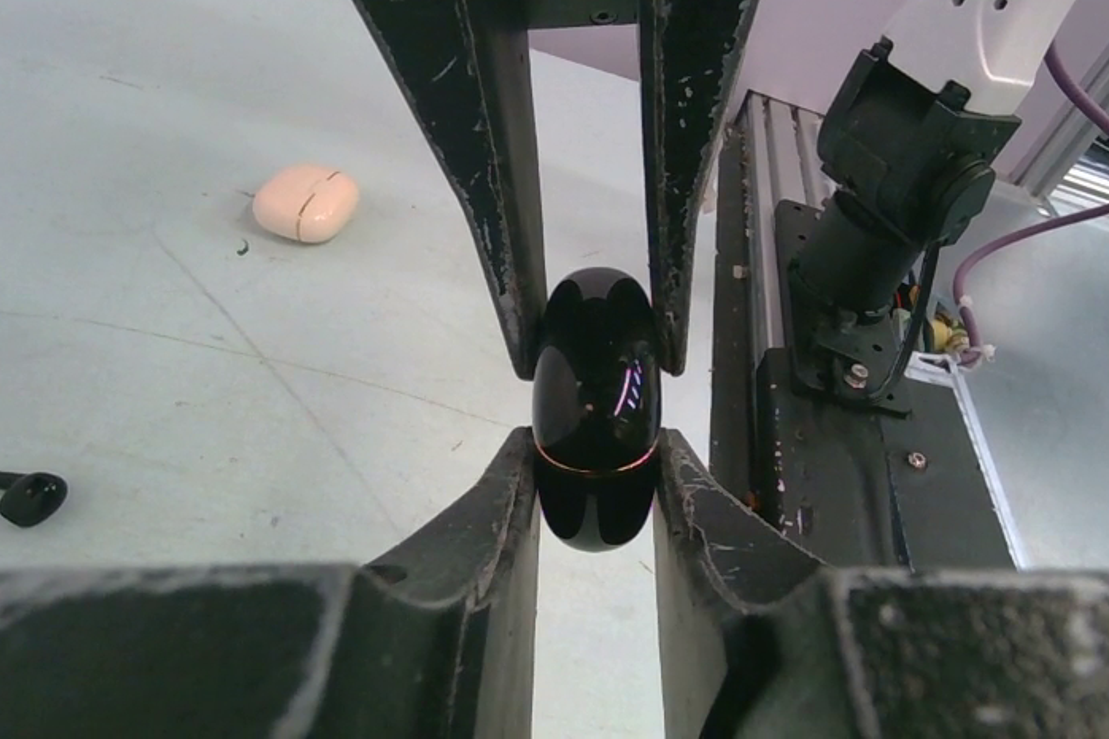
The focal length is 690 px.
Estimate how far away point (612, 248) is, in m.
0.432
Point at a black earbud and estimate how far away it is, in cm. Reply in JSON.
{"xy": [34, 491], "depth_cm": 23.0}
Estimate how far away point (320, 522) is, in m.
0.255
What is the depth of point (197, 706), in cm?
3.0
